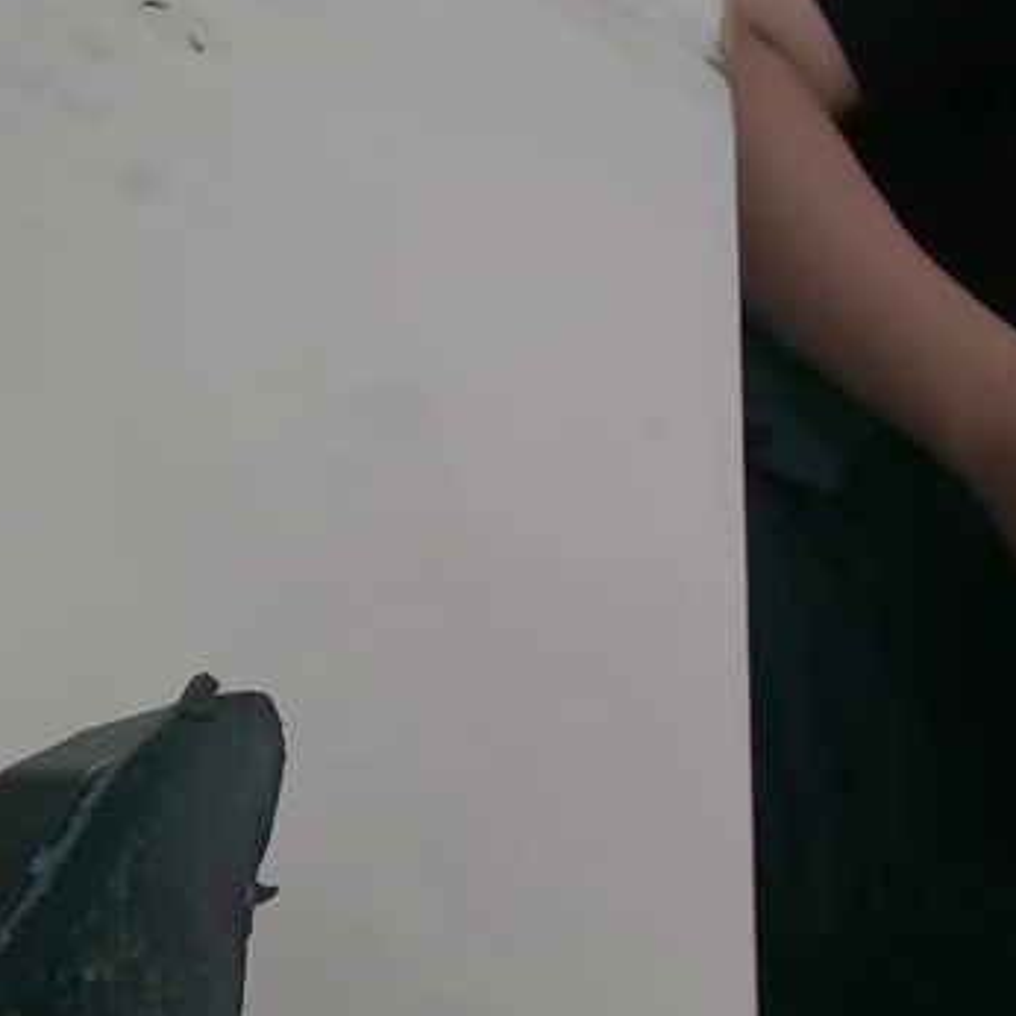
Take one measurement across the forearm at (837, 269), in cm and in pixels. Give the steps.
True span ~ 6.9 cm
Endpoints: (772, 327), (895, 218)
Apparent span = sqrt((895 - 772)**2 + (327 - 218)**2) = 164 px
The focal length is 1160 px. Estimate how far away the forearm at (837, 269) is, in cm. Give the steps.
Depth = focal length * true span / apparent span = 1160 * 6.9 / 164 = 48.8 cm
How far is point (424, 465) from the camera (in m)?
0.21
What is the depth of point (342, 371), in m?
0.21
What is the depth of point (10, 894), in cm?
6.1
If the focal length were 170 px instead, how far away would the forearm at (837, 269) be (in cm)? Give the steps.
Depth = focal length * true span / apparent span = 170 * 6.9 / 164 = 7.2 cm
